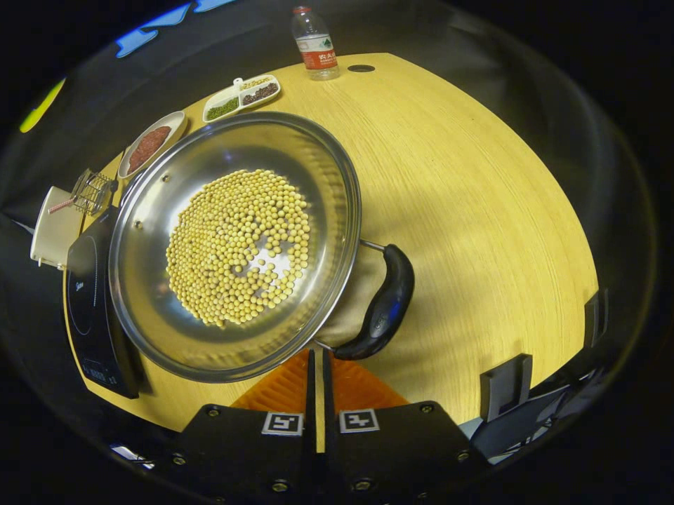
(1) How long would a straight line from pixel (440, 381) to pixel (420, 99) be? Answer in cm. Roughly is fine. Format: JSON
Solution: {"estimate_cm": 41}
(2) Tell me how far it is between pixel (376, 175) and pixel (450, 399). Answer in cm. Roughly is fine. Format: JSON
Solution: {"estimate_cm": 26}
(3) Say the depth of pixel (450, 399). Answer in cm. Roughly is fine. Format: JSON
Solution: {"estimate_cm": 14}
(4) Is pixel (439, 229) more distant from the camera than 10 centimetres? Format: JSON
Solution: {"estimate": true}
(5) I want to know how far pixel (420, 99) is from the camera. Answer in cm. Roughly is fine. Format: JSON
Solution: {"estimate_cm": 25}
(6) i need the depth for pixel (406, 116)
Answer in cm. Roughly is fine. Format: JSON
Solution: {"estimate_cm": 24}
(7) Estimate the camera's range to pixel (376, 175). Answer in cm. Roughly is fine. Format: JSON
Solution: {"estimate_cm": 22}
